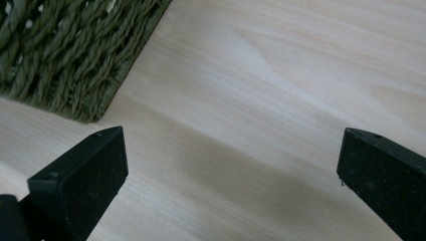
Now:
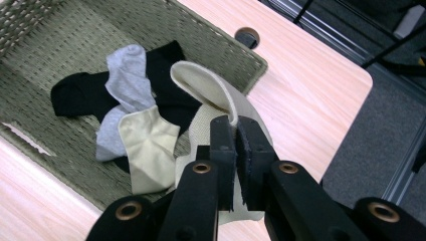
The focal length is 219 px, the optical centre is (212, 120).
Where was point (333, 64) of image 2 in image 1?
out of view
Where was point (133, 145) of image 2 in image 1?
out of view
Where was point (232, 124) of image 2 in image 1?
out of view
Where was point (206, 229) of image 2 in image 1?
on the gripper
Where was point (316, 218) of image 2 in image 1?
on the gripper
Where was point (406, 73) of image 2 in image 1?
out of view
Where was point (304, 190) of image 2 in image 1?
on the gripper
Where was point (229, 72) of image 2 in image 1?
out of view
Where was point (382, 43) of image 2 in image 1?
out of view
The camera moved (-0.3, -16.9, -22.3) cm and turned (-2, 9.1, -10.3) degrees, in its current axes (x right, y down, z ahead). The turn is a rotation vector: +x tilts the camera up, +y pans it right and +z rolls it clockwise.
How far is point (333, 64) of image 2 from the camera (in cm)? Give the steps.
In image 1: out of view, so can't triangulate
Estimated depth ≈ 41.9 cm
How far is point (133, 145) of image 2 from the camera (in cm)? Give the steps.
In image 1: out of view, so can't triangulate
Estimated depth ≈ 33.9 cm
